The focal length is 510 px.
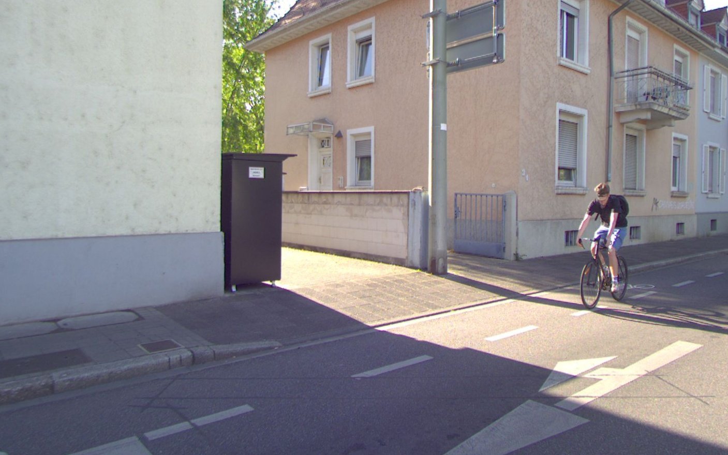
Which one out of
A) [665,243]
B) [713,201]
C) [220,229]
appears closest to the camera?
[220,229]

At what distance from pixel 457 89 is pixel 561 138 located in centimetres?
303

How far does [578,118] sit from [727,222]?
1377cm

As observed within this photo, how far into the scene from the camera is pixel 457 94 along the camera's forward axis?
13.4 meters

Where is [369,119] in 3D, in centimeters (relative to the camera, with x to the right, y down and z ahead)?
(16, -325, 1598)

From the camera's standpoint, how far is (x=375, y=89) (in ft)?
51.7

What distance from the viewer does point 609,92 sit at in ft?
49.3

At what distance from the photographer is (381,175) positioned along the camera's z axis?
15.7 metres

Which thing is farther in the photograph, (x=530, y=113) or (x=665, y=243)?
(x=665, y=243)

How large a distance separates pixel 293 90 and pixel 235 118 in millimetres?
9409

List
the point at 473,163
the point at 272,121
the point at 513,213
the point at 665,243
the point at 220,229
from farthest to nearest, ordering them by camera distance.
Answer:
the point at 272,121, the point at 665,243, the point at 473,163, the point at 513,213, the point at 220,229

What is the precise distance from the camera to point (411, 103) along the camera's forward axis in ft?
48.2

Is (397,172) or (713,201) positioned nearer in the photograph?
(397,172)

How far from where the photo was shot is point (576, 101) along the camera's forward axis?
13738mm

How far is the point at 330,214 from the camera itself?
12098 millimetres

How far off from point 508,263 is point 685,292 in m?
3.42

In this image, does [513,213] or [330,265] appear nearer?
[330,265]

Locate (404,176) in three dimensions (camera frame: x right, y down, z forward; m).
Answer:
(1.17, -1.43, 14.97)

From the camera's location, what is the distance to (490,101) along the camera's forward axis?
12703mm

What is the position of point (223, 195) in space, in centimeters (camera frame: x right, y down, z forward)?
(-209, -45, 758)

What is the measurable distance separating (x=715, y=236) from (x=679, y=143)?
364 cm

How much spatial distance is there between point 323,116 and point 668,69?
1066cm

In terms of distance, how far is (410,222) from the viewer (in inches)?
400
